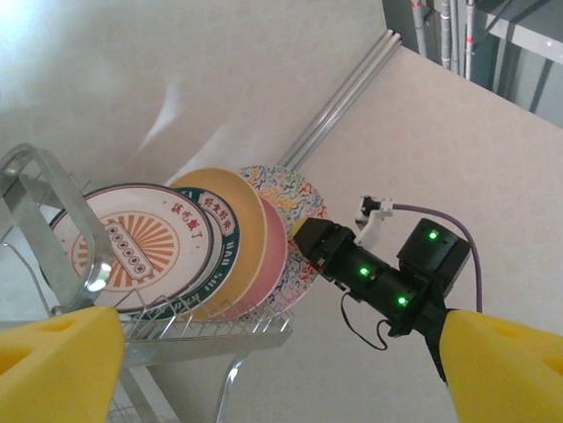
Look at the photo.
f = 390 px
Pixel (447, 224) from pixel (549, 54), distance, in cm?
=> About 293 cm.
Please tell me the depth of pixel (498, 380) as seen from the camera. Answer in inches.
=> 3 in.
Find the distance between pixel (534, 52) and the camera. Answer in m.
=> Close to 3.18 m.
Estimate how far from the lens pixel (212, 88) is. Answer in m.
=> 0.61 m or so.
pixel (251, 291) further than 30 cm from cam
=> yes
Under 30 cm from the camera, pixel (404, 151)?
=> no
